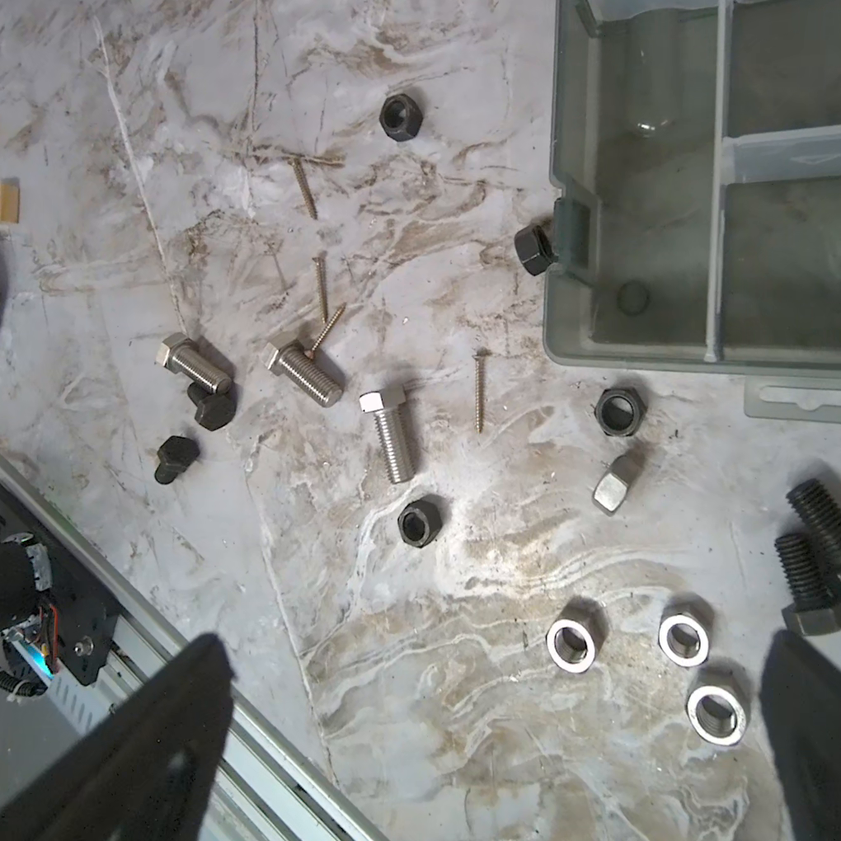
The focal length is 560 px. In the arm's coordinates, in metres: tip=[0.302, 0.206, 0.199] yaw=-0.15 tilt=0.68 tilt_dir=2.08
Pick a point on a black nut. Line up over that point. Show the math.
Black nut: at (402, 114)
Spot straight below the gripper: (665, 479)
Error right in the image ≈ -0.138 m
Error up in the image ≈ 0.185 m
Image right, in the arm's axes = (cos(yaw), sin(yaw)) = (cos(-0.15), sin(-0.15)) = (0.989, -0.149)
Image up, in the arm's axes = (-sin(yaw), cos(yaw)) = (0.149, 0.989)
Move = error right × image right + error up × image up = -0.138 × (0.989, -0.149) + 0.185 × (0.149, 0.989) = (-0.109, 0.204) m
Goal = tip + move = (0.302, 0.206) + (-0.109, 0.204) = (0.193, 0.410) m
Distance to move = √((-0.109)² + 0.204²) = 0.231 m
Lined up before moving (within 0.02 m)? 0.231 ≥ 0.02, so no
